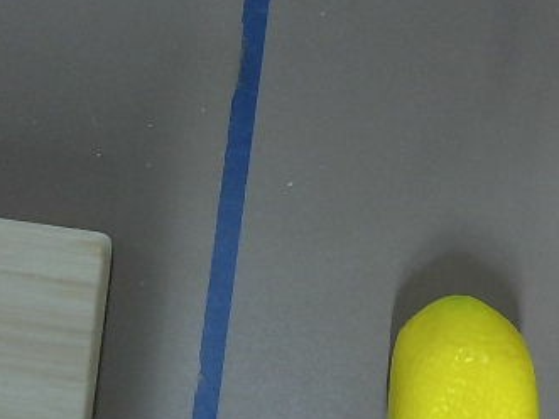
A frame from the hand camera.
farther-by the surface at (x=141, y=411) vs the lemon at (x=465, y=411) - 4.9 centimetres.
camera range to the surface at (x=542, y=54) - 30.3 centimetres.
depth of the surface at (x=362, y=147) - 31.1 centimetres.
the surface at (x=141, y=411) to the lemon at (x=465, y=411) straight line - 13.2 centimetres.
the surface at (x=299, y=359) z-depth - 32.4 centimetres.
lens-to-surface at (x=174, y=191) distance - 31.6 centimetres.
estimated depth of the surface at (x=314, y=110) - 30.9 centimetres.
